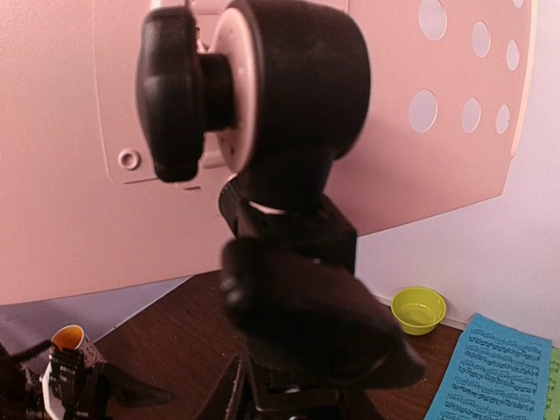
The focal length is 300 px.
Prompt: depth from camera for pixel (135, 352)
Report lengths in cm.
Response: 55.2 centimeters

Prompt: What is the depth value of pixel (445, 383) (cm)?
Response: 39.7 centimeters

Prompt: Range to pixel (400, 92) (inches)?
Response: 4.2 inches

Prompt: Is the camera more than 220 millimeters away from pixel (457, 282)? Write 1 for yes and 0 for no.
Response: 1

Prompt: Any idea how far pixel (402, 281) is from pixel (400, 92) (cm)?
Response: 57.1 centimeters

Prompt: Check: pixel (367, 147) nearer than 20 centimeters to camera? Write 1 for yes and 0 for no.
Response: 1

